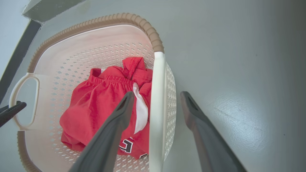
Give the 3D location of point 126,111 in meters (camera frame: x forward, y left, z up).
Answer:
(0.088, 0.021, -0.021)

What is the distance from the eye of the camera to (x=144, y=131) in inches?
7.56

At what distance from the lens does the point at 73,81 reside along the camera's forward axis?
0.235 meters

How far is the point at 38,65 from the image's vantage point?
0.601 ft

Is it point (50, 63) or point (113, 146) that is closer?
point (113, 146)

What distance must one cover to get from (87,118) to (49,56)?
0.122 m

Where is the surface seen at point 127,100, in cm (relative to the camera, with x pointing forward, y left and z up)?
(9.6, 2.2, -1.3)

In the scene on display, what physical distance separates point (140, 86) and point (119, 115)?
0.430ft

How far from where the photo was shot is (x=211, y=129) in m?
0.066

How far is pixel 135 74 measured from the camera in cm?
20.9

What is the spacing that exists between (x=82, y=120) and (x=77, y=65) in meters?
0.109

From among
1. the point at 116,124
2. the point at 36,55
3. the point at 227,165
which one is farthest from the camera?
the point at 36,55

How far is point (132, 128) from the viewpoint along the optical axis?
0.183 metres

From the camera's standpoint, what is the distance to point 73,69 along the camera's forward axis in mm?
224

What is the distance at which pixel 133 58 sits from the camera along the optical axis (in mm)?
202

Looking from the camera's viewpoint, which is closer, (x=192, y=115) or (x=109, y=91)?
(x=192, y=115)

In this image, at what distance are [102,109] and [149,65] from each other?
111 millimetres
